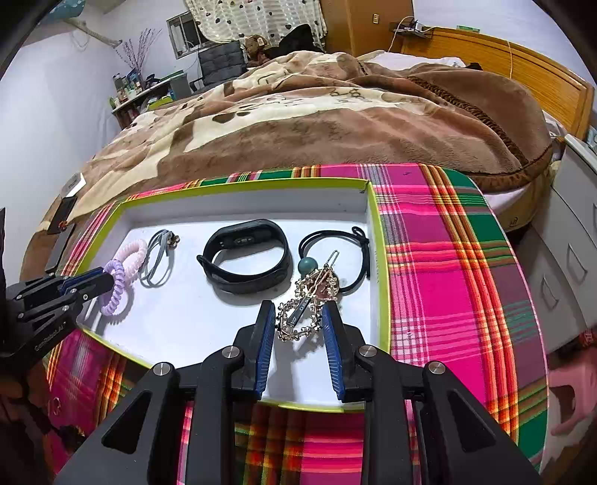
### Can you see whether point (119, 339) or point (135, 246) is farther from the camera?
That would be point (135, 246).

### How far is point (135, 246) from point (435, 217), in m?
Around 0.298m, point to point.

### At what distance from the camera does point (361, 273) appear, in m?
Depth: 0.148m.

### Work out how far point (435, 217) is from the camera's viewpoint. Measure in m.
Close to 0.173m.

### depth from camera for point (258, 108)
Measure in m.
I'd estimate 0.575m.

### which is nearer, point (295, 447) or point (318, 206)
Point (295, 447) is closer to the camera.

